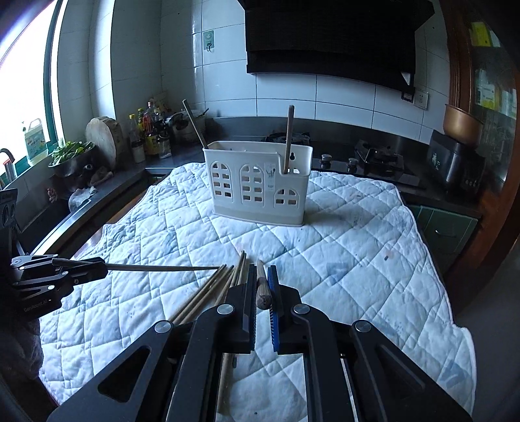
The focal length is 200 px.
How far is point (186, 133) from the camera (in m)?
0.96
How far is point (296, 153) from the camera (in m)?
0.35
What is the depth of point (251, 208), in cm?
38.2
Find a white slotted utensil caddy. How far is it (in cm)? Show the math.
Pixel: (250, 188)
Edge pixels: (251, 221), (258, 141)
Span in pixels = sqrt((258 - 251)^2 + (221 - 141)^2) = 80 px
Actual span: about 15.6 cm
Distance = focal length * actual span / span in pixels = 200 * 15.6 / 80 = 39.0 cm
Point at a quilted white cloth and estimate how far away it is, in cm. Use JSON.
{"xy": [358, 260], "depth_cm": 30.8}
